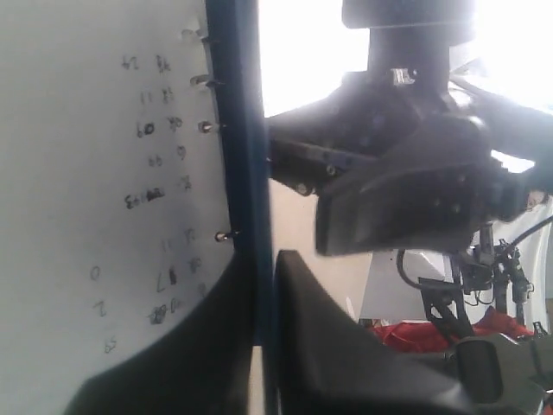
**Question:** Who's closer to the camera, pixel (297, 401) or pixel (450, 282)?
**Answer:** Pixel (297, 401) is closest.

**Question:** Who's closer to the camera, pixel (505, 271) or pixel (467, 328)?
**Answer:** Pixel (467, 328) is closest.

**Question:** Who's closer to the camera, pixel (350, 282) or pixel (426, 267)?
**Answer:** Pixel (350, 282) is closest.

